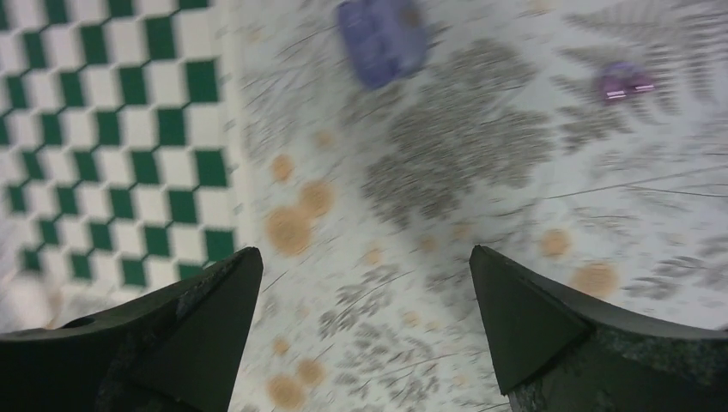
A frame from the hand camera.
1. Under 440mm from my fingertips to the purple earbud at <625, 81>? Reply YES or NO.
YES
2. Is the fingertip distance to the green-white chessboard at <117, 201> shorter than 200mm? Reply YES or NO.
NO
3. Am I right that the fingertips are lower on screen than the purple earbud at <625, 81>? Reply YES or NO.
YES
